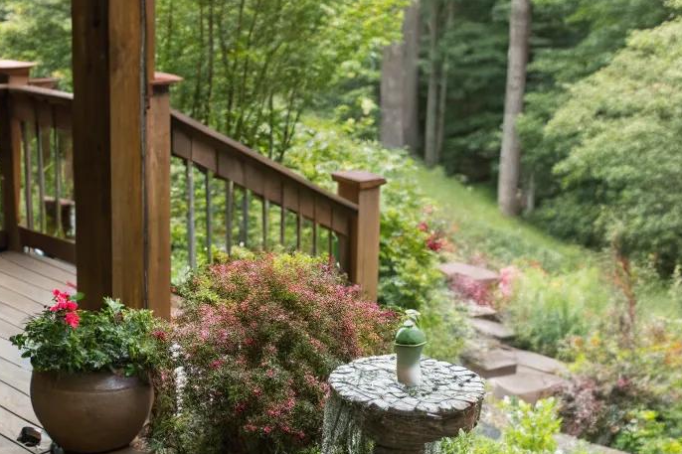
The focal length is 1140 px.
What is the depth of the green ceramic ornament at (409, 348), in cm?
331.8
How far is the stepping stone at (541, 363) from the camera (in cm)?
853.9
